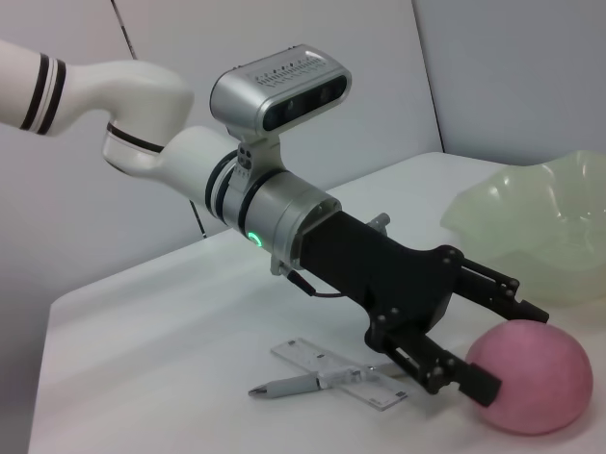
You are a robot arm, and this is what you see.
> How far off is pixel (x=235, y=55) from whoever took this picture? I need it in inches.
32.2
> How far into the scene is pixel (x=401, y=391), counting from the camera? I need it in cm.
36.7
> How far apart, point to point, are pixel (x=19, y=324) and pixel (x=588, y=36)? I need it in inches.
30.5
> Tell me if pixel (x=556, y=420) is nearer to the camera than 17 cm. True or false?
false
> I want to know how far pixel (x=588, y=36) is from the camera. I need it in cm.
58.6
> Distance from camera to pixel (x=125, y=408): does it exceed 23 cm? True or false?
true
